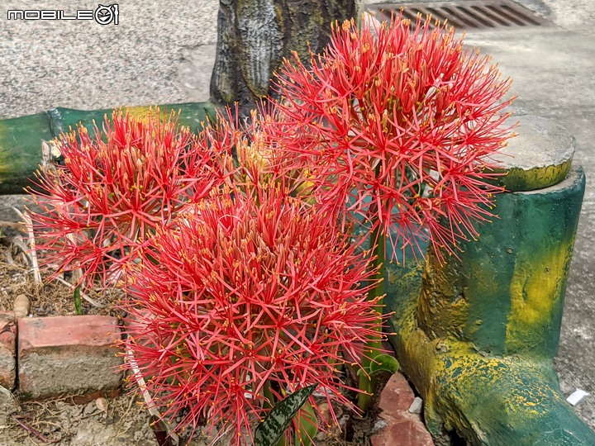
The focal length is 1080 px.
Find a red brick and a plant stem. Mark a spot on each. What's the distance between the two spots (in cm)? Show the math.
Red brick: pixel (67, 355), depth ≈ 101.8 cm
Plant stem: pixel (374, 339), depth ≈ 94.1 cm
Offset across the image ≈ 28.4 cm
Depth offset = 101.8 - 94.1 = 7.7 cm
Straight-line distance = √(offset across the image² + depth offset²) = √(28.4² + 7.7²) = 29.4 cm
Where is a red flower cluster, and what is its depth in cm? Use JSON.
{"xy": [245, 309], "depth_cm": 77.3}
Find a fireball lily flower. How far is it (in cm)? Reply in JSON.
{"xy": [397, 128], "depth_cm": 79.1}
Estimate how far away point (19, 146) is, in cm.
122.1
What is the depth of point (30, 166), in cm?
122.4
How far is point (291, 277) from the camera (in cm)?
77.0
